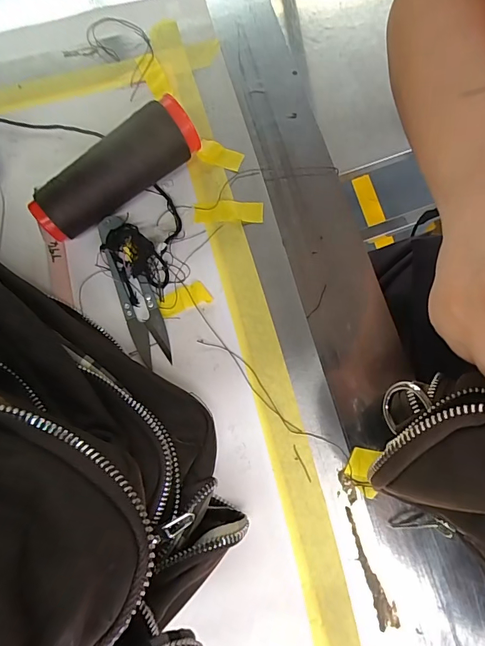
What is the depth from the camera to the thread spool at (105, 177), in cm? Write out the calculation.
Edge pixels: (38, 224), (189, 117)
True size across the view ≈ 12.0 cm
Apparent size = √((189 - 38)² + (224 - 117)²) = 185 px
Focal length ≈ 400 px
Depth = focal length · true size / apparent size = 400 · 12.0 / 185 = 25.9 cm
